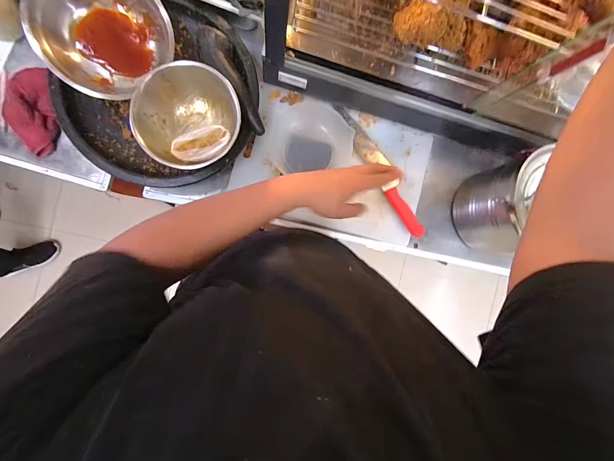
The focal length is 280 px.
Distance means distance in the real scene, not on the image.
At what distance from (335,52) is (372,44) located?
0.256 feet

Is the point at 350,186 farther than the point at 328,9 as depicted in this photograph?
No

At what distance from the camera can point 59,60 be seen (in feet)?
1.602

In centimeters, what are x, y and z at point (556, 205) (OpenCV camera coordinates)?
(21.9, -2.2, 24.5)

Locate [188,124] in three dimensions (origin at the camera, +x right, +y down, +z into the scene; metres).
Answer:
(-0.245, -0.218, 0.574)

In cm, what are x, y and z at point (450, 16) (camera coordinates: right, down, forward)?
(23.5, -35.1, 45.6)

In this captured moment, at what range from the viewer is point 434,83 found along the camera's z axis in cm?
55.0

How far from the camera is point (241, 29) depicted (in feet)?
1.958

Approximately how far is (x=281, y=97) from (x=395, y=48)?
0.834 feet

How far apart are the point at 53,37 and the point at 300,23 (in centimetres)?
42.7

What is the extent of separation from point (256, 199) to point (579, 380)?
35.7cm

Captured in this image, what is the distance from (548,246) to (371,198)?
0.422m

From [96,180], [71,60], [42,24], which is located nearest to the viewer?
[42,24]

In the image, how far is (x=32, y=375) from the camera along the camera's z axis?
229mm

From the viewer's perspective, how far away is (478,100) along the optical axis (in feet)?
1.766

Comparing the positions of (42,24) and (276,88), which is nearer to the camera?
(42,24)

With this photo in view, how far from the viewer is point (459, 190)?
687 mm

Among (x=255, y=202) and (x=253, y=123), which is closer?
(x=255, y=202)

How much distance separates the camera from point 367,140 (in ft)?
2.146

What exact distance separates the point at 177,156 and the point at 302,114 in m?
0.283

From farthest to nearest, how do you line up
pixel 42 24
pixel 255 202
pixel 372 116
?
pixel 372 116, pixel 42 24, pixel 255 202

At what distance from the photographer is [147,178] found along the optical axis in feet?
1.823

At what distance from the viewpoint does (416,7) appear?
0.460 metres
